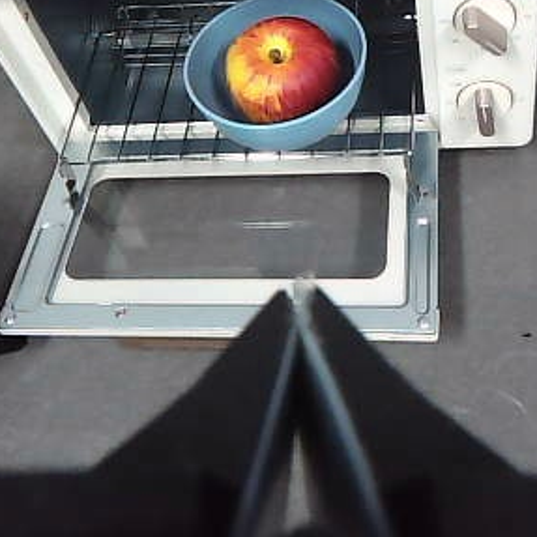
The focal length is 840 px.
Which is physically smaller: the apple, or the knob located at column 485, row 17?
The knob
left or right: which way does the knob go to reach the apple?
Left
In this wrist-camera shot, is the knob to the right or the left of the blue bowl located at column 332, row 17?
Right
